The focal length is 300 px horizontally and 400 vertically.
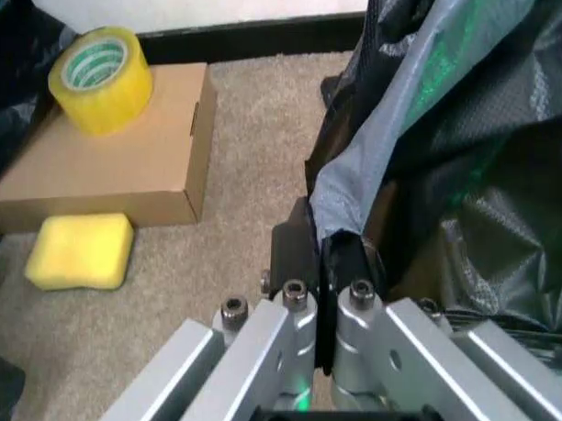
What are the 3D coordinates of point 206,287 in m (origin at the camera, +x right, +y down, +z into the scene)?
(-0.091, 0.071, 0.364)

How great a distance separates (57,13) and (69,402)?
0.483 m

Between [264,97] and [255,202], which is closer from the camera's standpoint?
[255,202]

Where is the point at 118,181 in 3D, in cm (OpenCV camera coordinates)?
(-20.8, -2.8, 38.2)

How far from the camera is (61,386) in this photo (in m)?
0.325

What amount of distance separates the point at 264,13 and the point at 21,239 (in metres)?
0.459

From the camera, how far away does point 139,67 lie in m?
0.419

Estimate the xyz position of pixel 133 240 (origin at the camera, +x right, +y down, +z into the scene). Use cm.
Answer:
(-19.9, 3.1, 40.3)

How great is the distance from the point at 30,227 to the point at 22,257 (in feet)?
0.105

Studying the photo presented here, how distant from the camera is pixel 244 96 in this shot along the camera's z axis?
1.683 ft

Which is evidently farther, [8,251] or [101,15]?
[101,15]

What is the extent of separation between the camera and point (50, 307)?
36.8cm

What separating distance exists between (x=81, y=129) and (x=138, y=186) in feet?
0.420

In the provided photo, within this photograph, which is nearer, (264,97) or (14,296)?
(14,296)

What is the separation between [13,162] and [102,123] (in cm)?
12.8

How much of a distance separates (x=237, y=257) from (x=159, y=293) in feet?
0.330

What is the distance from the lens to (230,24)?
53.6 cm

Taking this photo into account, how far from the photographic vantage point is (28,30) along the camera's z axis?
1.440 feet

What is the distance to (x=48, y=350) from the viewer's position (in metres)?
0.344

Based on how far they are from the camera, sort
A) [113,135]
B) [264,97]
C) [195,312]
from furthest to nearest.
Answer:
1. [264,97]
2. [113,135]
3. [195,312]

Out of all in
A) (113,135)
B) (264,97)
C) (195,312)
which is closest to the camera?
(195,312)

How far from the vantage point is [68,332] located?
1.155ft

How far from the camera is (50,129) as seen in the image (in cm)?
43.0
